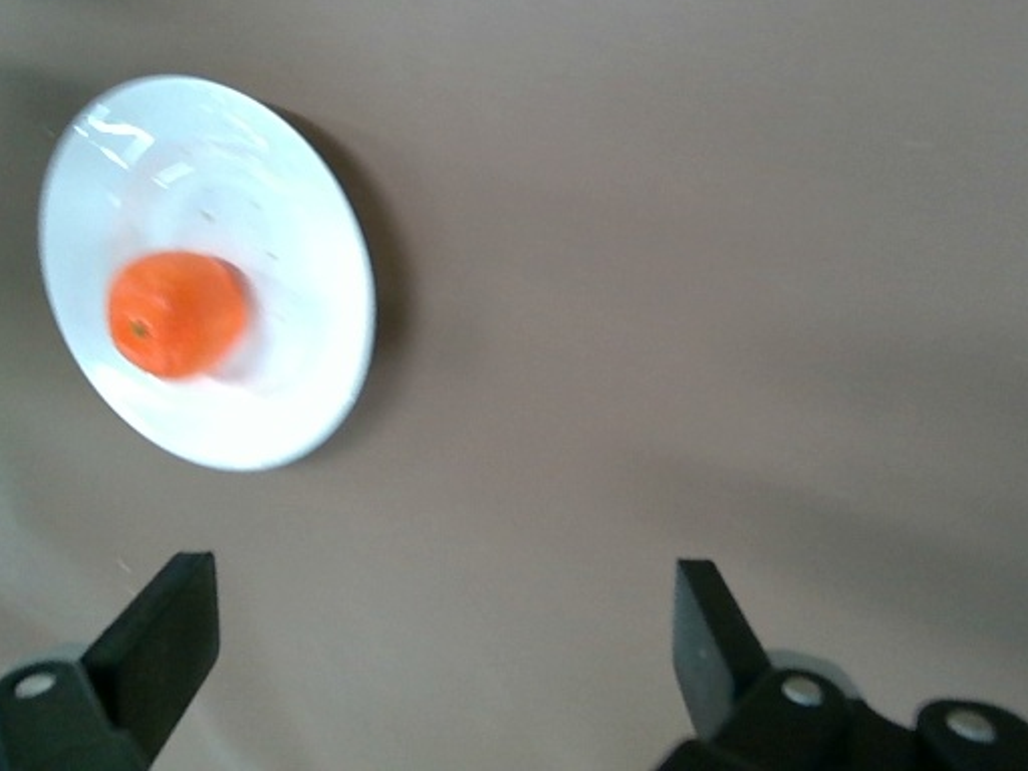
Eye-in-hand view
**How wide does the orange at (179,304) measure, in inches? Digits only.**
2.9

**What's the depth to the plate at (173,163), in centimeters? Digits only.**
45.3

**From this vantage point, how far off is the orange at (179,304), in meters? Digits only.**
0.422

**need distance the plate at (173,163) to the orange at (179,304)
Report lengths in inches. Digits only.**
3.5

